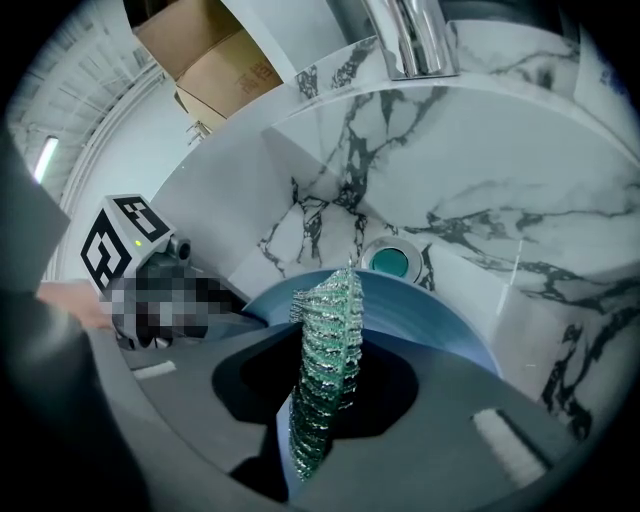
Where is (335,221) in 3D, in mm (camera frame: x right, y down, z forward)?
(19, -39, 201)

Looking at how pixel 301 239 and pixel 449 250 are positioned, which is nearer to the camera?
pixel 449 250

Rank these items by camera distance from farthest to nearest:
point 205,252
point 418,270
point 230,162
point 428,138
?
1. point 205,252
2. point 230,162
3. point 418,270
4. point 428,138

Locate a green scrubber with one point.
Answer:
(326,370)

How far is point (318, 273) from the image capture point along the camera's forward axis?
0.13 metres

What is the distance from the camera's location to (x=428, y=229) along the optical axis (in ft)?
0.40

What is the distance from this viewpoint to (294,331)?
0.273 ft

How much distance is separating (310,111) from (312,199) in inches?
6.14

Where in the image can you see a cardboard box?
[206, 55]

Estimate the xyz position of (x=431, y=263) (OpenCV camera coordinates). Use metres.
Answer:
(0.103, 0.012, 0.123)

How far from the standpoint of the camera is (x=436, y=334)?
7.9 centimetres

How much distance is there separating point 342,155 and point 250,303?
0.17 m

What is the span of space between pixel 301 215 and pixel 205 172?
152 mm

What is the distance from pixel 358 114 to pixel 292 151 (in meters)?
0.12

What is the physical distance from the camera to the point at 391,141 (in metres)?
0.08

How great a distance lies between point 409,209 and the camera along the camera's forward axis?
120 mm

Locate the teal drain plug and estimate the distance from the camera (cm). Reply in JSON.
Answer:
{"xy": [393, 262], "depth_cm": 14.2}

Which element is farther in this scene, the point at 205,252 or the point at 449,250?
the point at 205,252

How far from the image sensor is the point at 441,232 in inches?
4.36

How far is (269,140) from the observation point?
178 millimetres
